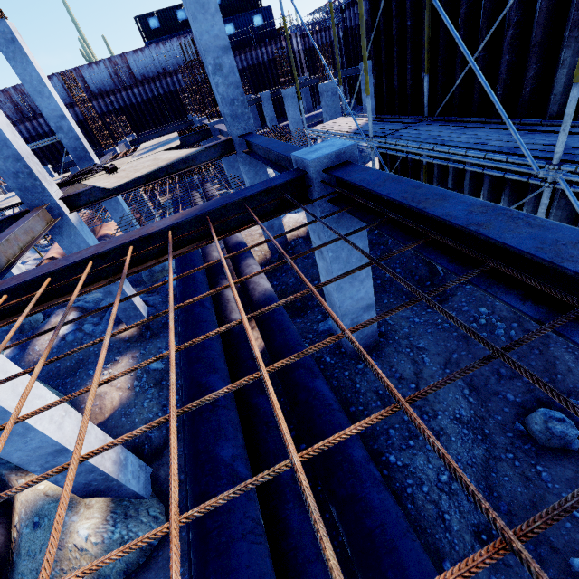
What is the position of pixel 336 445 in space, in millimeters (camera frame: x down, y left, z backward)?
(1889, -575, -3504)

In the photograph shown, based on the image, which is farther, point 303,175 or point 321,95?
point 321,95

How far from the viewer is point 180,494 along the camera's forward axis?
5.49 meters

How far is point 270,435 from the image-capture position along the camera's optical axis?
3.85 m

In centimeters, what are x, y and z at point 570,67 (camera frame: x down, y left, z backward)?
(-329, -416, -429)

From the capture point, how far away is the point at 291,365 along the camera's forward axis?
15.2 ft

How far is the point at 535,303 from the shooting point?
1.60 m

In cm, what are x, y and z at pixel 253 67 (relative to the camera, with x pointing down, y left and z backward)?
(-2069, 333, -2697)

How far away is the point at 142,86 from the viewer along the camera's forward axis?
2502cm

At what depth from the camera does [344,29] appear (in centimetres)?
2075

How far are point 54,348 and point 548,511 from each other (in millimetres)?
11591

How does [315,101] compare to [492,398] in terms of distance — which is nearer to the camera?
[492,398]

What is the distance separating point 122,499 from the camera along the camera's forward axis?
506 cm

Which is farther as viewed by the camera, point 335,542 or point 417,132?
point 417,132

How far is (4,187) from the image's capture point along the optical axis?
13.7 m

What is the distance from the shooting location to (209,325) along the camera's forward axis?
200 inches

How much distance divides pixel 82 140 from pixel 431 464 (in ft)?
44.5

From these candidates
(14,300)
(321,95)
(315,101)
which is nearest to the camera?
(14,300)

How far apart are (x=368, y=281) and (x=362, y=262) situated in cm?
39

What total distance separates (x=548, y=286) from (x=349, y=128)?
27.7ft

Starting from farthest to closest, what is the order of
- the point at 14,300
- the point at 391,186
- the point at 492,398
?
the point at 492,398 > the point at 14,300 > the point at 391,186

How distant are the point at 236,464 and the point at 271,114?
2273 centimetres

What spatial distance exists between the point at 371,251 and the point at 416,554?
5945mm
